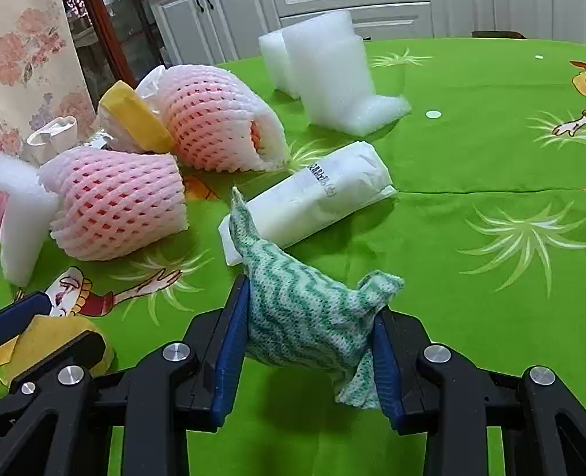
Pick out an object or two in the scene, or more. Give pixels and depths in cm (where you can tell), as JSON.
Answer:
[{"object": "green cloth", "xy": [303, 309], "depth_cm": 10.1}, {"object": "white plastic-wrapped packet", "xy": [320, 188], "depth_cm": 17.5}, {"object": "rectangular yellow sponge", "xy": [60, 337]}]

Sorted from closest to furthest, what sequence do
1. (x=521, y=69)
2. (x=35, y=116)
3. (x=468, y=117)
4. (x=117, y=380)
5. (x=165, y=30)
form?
(x=117, y=380), (x=468, y=117), (x=521, y=69), (x=35, y=116), (x=165, y=30)

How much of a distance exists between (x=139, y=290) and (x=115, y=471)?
0.371 feet

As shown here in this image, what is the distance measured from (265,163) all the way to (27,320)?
18.9 centimetres

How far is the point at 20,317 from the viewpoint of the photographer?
0.518ft

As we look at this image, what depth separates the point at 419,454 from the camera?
0.11m

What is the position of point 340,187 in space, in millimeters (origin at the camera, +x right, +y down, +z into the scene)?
(24, -25, 175)

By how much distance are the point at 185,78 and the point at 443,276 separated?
8.42 inches

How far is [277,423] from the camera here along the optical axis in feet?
0.43

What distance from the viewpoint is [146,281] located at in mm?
207

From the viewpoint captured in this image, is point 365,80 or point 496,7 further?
point 496,7

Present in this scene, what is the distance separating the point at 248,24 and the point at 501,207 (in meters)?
1.80

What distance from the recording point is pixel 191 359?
7.6cm

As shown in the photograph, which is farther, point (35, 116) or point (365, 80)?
point (35, 116)

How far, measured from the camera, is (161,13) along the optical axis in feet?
5.37

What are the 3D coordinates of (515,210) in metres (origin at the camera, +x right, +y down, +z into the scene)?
(0.121, -0.012, 0.167)

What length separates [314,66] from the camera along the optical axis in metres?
0.23

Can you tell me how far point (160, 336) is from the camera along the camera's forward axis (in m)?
0.18
